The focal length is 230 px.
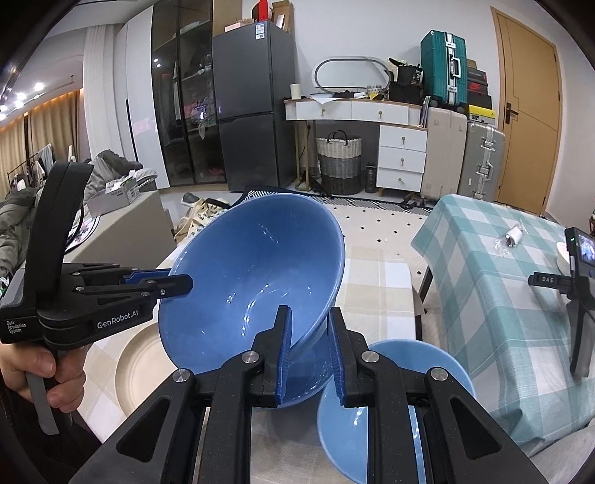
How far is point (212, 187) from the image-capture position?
1957 millimetres

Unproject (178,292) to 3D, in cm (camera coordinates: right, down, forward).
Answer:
(-11.5, 3.1, 17.8)

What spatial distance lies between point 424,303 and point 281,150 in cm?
146.3

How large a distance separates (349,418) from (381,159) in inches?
62.76

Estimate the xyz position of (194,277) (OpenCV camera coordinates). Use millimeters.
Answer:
(-111, 20, 204)

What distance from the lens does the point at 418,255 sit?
1064mm

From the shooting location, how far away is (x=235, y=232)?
223 mm

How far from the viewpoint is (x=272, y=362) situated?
0.246ft

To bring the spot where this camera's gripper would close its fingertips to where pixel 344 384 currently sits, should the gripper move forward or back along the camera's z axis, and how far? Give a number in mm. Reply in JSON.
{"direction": "back", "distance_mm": 63}

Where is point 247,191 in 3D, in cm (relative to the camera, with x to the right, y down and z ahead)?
(-49.6, -54.6, 178.6)

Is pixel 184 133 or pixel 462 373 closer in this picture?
pixel 462 373

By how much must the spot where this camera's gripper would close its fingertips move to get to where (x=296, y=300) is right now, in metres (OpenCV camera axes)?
(-0.012, 0.002, 0.072)

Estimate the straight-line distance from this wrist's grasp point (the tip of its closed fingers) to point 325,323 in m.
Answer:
0.013

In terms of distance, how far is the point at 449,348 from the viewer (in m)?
0.380

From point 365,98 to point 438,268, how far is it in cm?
132.2

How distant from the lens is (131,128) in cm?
163.8

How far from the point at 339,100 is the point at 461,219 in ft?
4.113

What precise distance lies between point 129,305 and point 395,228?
4.423 ft

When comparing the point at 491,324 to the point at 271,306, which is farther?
the point at 491,324

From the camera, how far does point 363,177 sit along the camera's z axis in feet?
5.726

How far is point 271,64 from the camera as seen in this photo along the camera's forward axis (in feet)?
3.772

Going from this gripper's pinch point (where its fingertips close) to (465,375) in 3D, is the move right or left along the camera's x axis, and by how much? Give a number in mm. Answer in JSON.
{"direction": "right", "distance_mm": 170}

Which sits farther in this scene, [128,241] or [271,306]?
[128,241]

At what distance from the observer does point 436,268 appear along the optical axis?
0.561 metres

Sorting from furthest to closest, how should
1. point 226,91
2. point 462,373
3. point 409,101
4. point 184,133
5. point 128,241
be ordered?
point 184,133, point 226,91, point 409,101, point 128,241, point 462,373

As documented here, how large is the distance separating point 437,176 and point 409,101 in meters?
0.578

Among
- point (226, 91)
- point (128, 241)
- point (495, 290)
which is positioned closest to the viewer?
point (495, 290)
